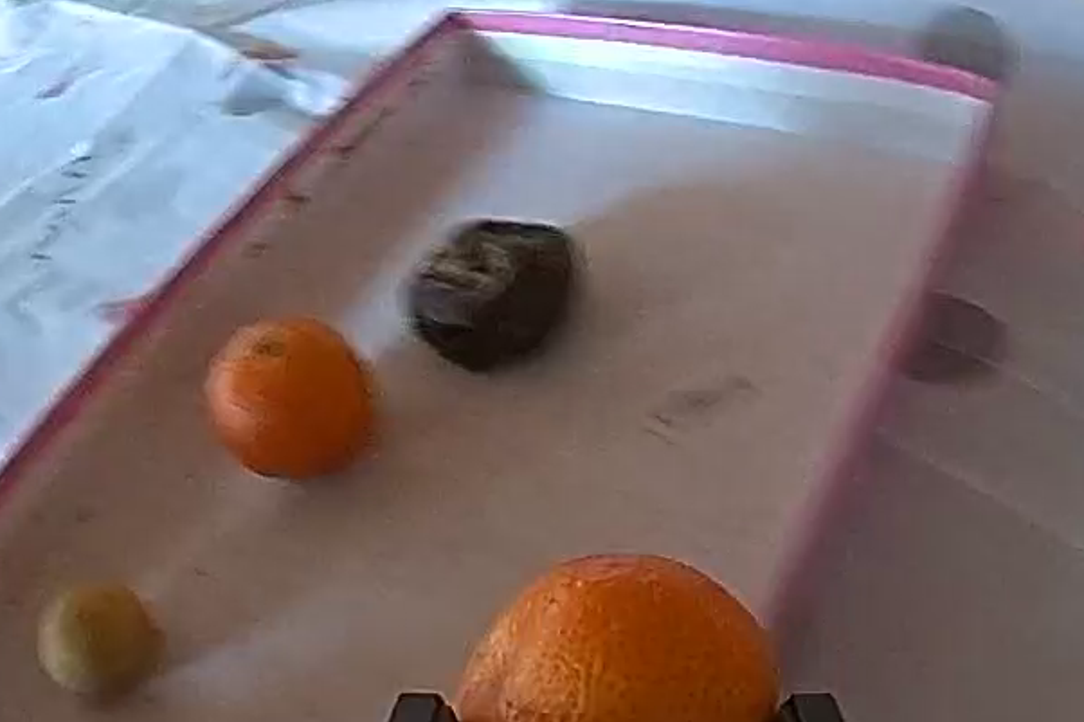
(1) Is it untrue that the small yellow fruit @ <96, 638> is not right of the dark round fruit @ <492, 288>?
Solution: No.
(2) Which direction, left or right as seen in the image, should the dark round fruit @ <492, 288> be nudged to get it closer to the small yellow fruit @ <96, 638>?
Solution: Left.
